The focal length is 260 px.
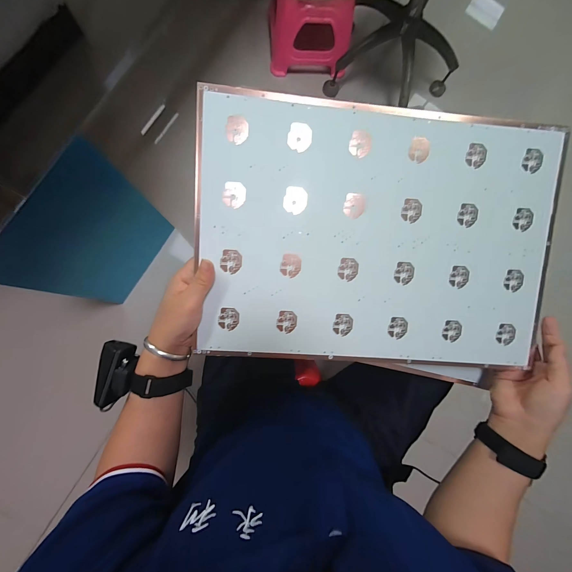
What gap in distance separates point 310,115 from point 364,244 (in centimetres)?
15.4

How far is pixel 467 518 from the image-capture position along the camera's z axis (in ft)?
1.04

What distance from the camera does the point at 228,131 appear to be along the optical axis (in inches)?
11.19

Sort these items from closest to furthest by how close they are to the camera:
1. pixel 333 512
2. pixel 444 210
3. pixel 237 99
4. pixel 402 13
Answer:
1. pixel 333 512
2. pixel 237 99
3. pixel 444 210
4. pixel 402 13

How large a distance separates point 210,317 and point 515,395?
395mm

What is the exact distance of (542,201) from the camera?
0.31 m

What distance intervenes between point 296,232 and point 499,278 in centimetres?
25.6

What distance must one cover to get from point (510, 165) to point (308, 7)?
0.84 meters

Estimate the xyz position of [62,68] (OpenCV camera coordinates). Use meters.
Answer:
(-0.754, -0.732, 0.891)

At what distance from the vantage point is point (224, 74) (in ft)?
3.10

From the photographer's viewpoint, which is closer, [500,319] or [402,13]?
[500,319]

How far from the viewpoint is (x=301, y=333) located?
317mm

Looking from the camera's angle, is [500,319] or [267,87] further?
[267,87]

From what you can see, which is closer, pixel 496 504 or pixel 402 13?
pixel 496 504

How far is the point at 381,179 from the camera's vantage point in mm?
304

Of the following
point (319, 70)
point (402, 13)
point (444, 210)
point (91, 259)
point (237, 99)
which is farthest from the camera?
point (319, 70)

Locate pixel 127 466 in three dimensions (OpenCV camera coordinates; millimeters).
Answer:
(-178, 202, 284)

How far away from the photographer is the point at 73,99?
0.96 m

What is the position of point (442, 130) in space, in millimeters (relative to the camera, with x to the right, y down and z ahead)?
(177, -176, 299)

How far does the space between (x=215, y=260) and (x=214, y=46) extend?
3.552 feet

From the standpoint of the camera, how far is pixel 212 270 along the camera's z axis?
287mm

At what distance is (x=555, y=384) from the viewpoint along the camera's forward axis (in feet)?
0.99

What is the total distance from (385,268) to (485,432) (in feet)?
0.85
